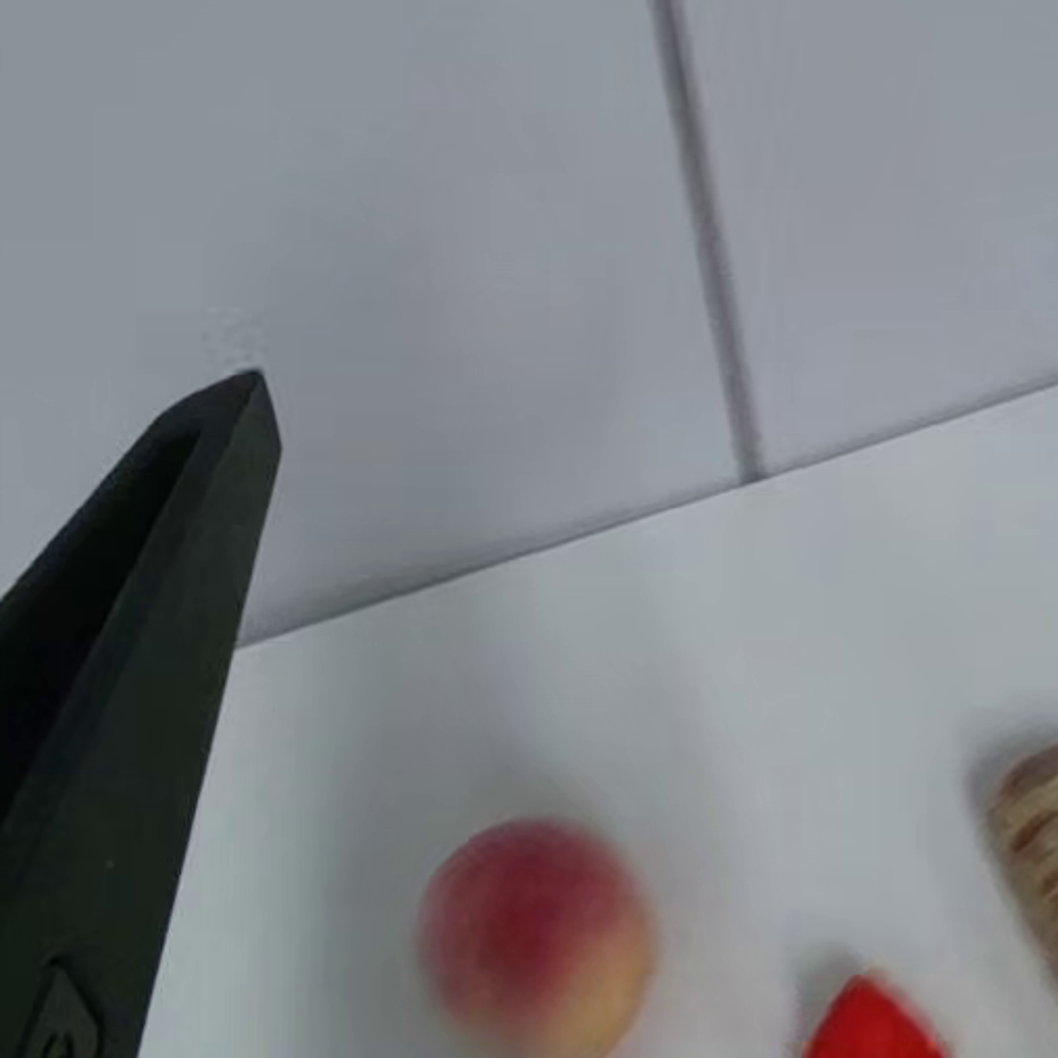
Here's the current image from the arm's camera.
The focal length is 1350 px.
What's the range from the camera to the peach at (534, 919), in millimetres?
Maybe 404 millimetres.
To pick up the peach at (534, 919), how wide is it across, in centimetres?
Approximately 7.4 centimetres.
